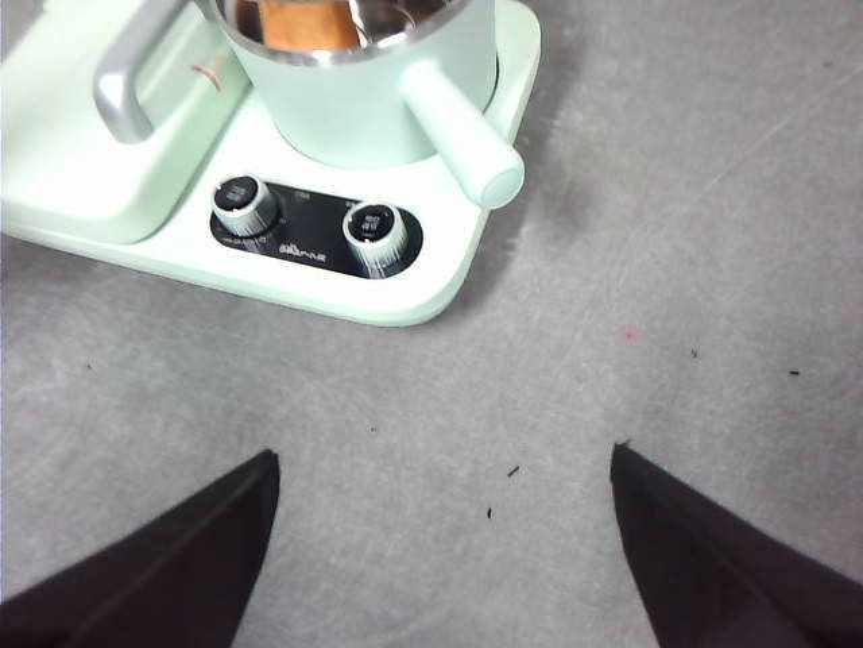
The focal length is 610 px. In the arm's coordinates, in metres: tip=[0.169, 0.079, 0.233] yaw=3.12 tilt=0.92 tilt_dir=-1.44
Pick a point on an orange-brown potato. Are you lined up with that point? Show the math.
Orange-brown potato: pixel (304, 20)
Going straight down, the gripper lands at: (525, 598)
Offset right in the picture ≈ -0.090 m
Offset up in the picture ≈ 0.267 m
Picture right, in the arm's axes = (cos(yaw), sin(yaw)) = (cos(3.12), sin(3.12)) = (-1.000, 0.022)
Picture up, in the arm's axes = (-sin(yaw), cos(yaw)) = (-0.022, -1.000)
Move = offset right · picture right + offset up · picture up = -0.090 · (-1.000, 0.022) + 0.267 · (-0.022, -1.000) = (0.084, -0.269) m
New position = tip + move = (0.169, 0.079) + (0.084, -0.269) = (0.253, -0.190) m
Distance to move = √(0.084² + (-0.269)²) = 0.282 m
Lined up (within 0.02 m)? 0.282 ≥ 0.02, so no
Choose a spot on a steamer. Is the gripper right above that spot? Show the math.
Steamer: pixel (370, 100)
Going straight down, the gripper lands at: (525, 598)
Offset right in the picture ≈ -0.058 m
Offset up in the picture ≈ 0.227 m
Picture right, in the arm's axes = (cos(yaw), sin(yaw)) = (cos(3.12), sin(3.12)) = (-1.000, 0.022)
Picture up, in the arm's axes = (-sin(yaw), cos(yaw)) = (-0.022, -1.000)
Move = offset right · picture right + offset up · picture up = -0.058 · (-1.000, 0.022) + 0.227 · (-0.022, -1.000) = (0.053, -0.228) m
New position = tip + move = (0.169, 0.079) + (0.053, -0.228) = (0.222, -0.149) m
Distance to move = √(0.053² + (-0.228)²) = 0.234 m
Lined up (within 0.02 m)? 0.234 ≥ 0.02, so no
